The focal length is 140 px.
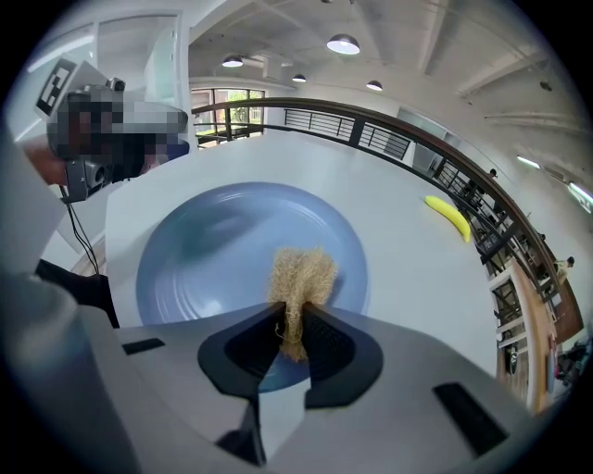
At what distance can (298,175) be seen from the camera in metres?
0.343

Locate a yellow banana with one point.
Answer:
(449, 214)

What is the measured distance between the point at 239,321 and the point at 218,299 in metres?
0.090

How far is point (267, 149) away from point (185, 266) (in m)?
0.486

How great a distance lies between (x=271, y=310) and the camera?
8.9 cm

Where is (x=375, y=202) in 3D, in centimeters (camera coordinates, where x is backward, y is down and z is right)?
(-30.8, -7.7, 19.2)

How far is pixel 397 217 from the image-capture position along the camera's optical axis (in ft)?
0.920

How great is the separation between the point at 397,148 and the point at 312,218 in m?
7.143

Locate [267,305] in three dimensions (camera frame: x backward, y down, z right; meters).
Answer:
(-0.096, 0.053, -0.021)

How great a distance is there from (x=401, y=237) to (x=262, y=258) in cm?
25.7

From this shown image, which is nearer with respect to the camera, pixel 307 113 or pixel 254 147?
pixel 254 147

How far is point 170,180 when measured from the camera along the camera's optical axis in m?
0.282

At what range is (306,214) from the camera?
0.221 meters

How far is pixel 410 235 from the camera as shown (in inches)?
9.61

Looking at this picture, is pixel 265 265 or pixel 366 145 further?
pixel 366 145

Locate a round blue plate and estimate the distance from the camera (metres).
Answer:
[212, 259], 0.168 metres

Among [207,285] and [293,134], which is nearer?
[207,285]

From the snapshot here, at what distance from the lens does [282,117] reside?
5.845 m

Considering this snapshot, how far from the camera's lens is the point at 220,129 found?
4.189 metres
